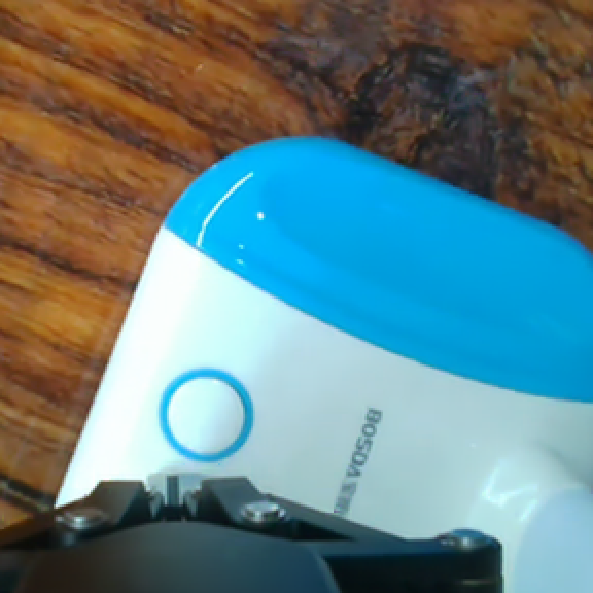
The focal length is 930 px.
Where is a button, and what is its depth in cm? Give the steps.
Pixel: (206, 414)
Endpoints: (161, 414), (252, 414)
Size in the image = 252 − 161 = 91 px
Physical size ≈ 2.5 cm
Distance = focal length × physical size / size in the image = 930 × 2.5 / 91 = 25.5 cm
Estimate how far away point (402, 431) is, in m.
0.265
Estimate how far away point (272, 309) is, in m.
0.261
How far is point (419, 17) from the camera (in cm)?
29.4
